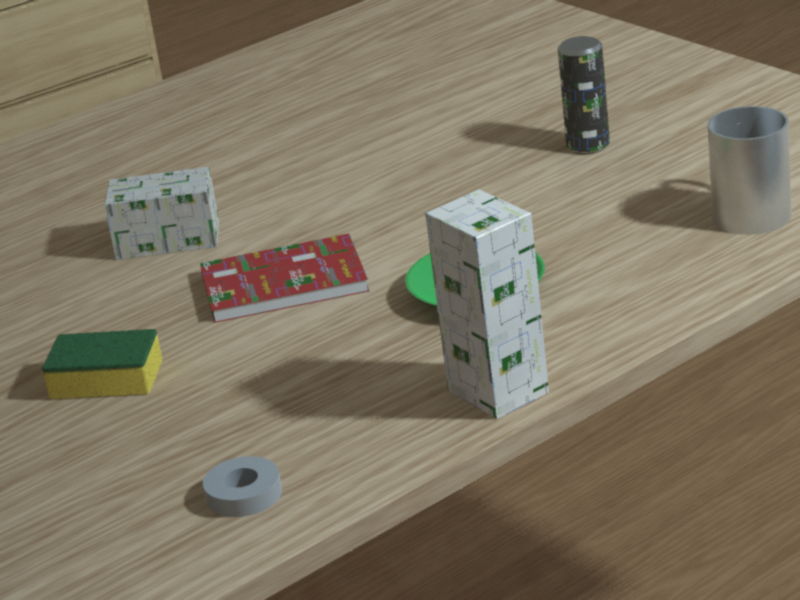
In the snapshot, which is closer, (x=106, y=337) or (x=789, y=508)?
(x=106, y=337)

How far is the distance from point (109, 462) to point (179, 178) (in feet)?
1.589

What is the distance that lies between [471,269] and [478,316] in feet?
0.162

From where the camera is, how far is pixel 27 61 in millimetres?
3327

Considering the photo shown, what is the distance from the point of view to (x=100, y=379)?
2.032 metres

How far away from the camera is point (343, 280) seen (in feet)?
7.115

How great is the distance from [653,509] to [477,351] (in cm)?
140.7

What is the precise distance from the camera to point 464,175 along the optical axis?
2398mm

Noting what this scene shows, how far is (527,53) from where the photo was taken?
2.708 meters

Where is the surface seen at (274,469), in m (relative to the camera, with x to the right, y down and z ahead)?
(-0.116, 0.157, 1.853)

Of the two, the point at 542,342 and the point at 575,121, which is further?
the point at 575,121

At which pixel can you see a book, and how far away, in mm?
(283,277), 2192 mm

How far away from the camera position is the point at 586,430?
3.460 m

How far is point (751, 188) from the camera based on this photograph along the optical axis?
2.153 meters

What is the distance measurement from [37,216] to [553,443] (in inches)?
49.91

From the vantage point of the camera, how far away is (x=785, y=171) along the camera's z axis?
216.3cm

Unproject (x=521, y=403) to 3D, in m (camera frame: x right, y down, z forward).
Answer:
(0.117, 0.100, 1.930)

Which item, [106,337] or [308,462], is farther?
[106,337]

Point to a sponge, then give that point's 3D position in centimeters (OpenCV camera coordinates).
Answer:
[102, 364], at (-30.0, 6.5, 202.4)
